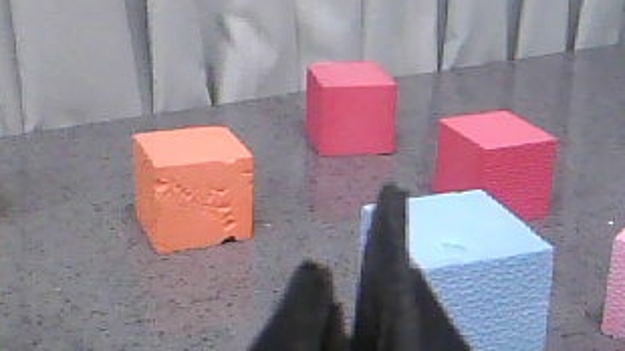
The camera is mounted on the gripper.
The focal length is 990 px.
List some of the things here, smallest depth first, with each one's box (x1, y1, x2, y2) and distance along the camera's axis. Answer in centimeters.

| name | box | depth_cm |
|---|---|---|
| orange cube | [133, 127, 254, 252] | 61.3 |
| pink cube | [431, 111, 558, 220] | 66.3 |
| pink cube | [306, 61, 397, 155] | 77.4 |

